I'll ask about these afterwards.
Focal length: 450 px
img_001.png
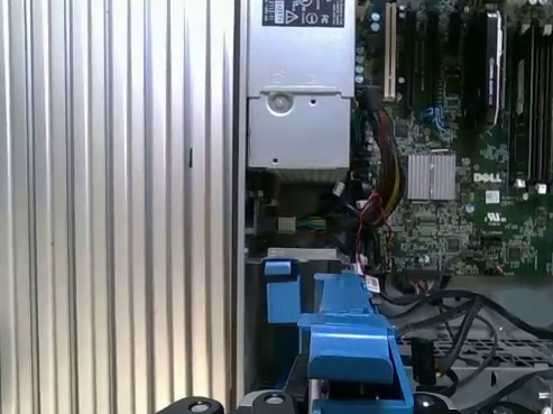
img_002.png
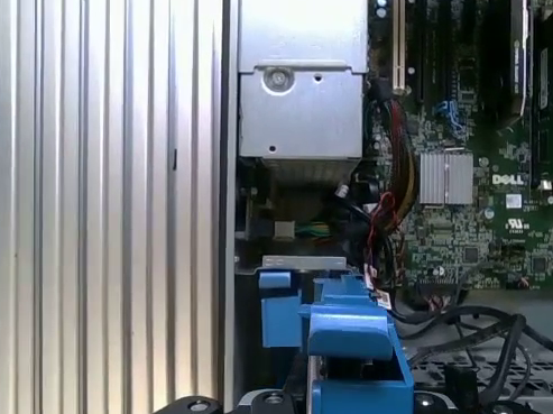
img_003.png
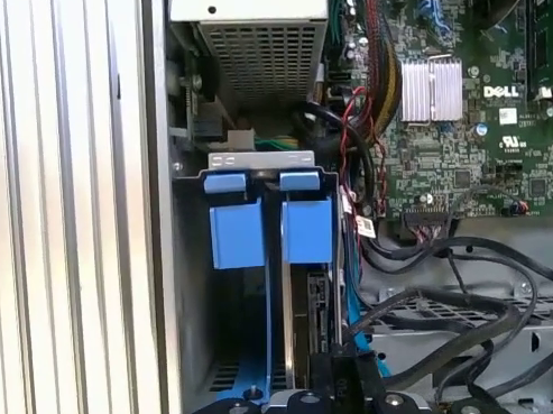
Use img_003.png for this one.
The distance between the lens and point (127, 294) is 13.4 in.
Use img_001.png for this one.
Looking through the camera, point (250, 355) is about 12.7 in away.
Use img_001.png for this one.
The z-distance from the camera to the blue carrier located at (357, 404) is 4.1 in.
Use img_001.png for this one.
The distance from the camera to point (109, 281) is 17.6 in.
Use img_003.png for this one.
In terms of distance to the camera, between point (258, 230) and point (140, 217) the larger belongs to point (140, 217).
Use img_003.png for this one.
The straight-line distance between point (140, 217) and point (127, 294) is 2.3 in.
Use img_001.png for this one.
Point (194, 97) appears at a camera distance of 17.7 in.
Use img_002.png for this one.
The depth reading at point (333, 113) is 8.9 in.
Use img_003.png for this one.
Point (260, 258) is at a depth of 7.3 in.
